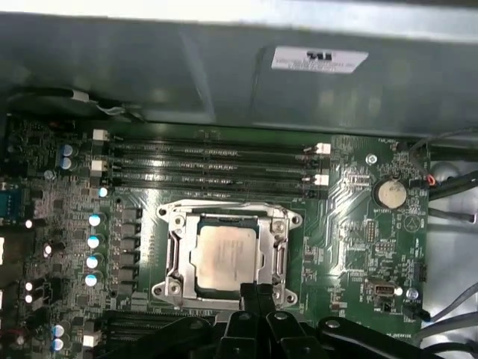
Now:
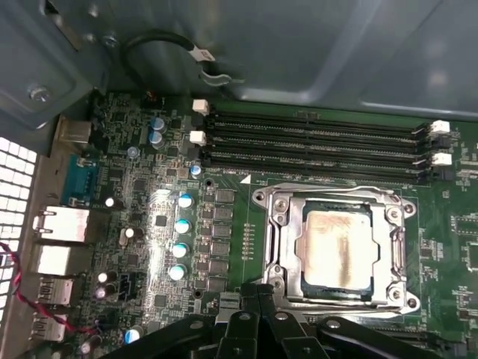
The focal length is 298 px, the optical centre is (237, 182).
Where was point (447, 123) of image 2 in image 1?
[328, 145]
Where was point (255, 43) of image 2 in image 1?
[127, 90]
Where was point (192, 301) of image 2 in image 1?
[108, 300]
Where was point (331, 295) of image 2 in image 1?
[220, 295]
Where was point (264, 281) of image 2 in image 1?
[166, 284]
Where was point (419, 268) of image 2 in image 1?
[301, 271]
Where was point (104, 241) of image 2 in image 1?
[32, 253]
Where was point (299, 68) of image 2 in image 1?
[181, 103]
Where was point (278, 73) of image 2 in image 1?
[166, 105]
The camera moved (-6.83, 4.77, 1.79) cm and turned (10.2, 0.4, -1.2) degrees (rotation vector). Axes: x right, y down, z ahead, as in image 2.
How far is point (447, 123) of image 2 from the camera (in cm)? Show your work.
In image 1: (328, 145)
Lens distortion: small
Without the rotation = (328, 145) rotated by (-10.2, -0.4, 1.2) degrees = (325, 200)
Parallax in x = 325 - 447 = -122 px
Pixels from centre = 325 - 237 = 88 px
Depth = (focal length × move right - pixels from centre × move ahead) / parallax = (298 × (-6.83) - 88 × 1.79) / (-122) = (-2035.34 - 157.52) / (-122) = -2192.86 / (-122) = 18.0 cm
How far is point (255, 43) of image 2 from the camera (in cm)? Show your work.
In image 1: (127, 90)
Lens distortion: small
Without the rotation = (127, 90) rotated by (-10.2, -0.4, 1.2) degrees = (130, 143)
Parallax in x = 130 - 255 = -125 px
Pixels from centre = 130 - 237 = -107 px
Depth = (focal length × move right - pixels from centre × move ahead) / parallax = (298 × (-6.83) - (-107) × 1.79) / (-125) = (-2035.34 - (-191.53)) / (-125) = -1843.81 / (-125) = 14.8 cm
